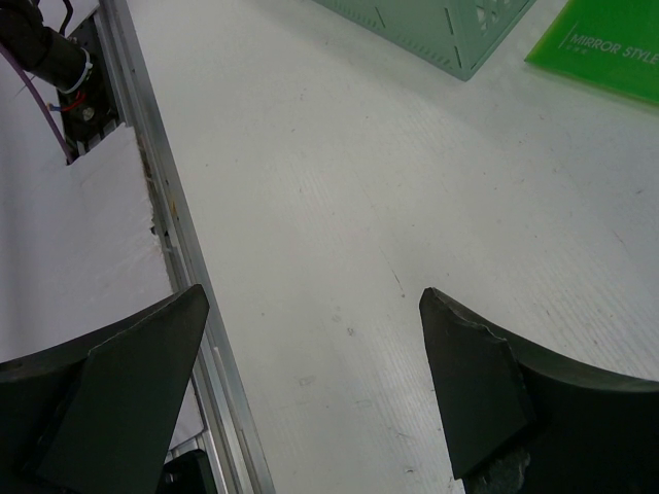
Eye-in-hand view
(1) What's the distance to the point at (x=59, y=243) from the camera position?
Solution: That's 498 mm.
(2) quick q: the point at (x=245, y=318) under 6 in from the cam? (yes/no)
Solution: No
